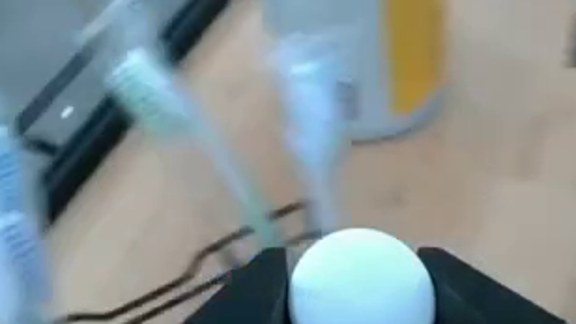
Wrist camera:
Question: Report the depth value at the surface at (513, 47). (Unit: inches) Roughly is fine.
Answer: 16 inches

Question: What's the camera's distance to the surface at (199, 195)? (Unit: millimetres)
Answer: 380 millimetres

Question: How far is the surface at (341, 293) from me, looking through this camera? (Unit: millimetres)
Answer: 88 millimetres

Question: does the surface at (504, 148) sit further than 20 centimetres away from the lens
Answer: yes

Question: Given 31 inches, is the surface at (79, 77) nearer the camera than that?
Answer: no

